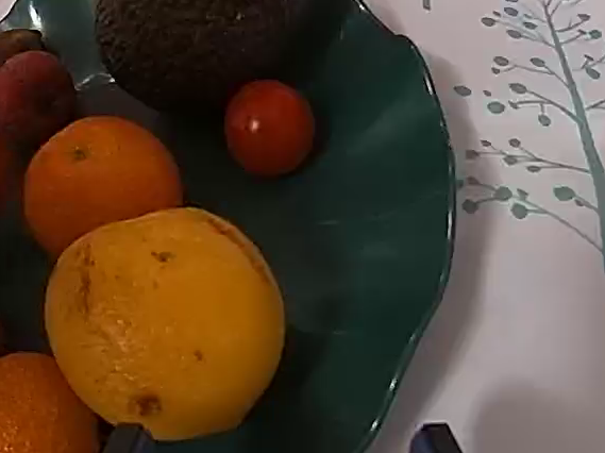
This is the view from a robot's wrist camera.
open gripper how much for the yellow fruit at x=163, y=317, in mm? approx. 51 mm
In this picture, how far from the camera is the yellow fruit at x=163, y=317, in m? approx. 0.129 m
